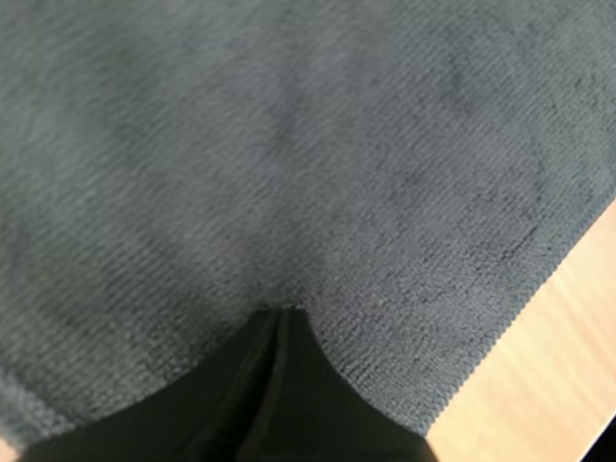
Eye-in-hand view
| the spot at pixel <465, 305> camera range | 135 mm |
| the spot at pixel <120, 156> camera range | 105 mm |
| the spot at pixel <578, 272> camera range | 148 mm |
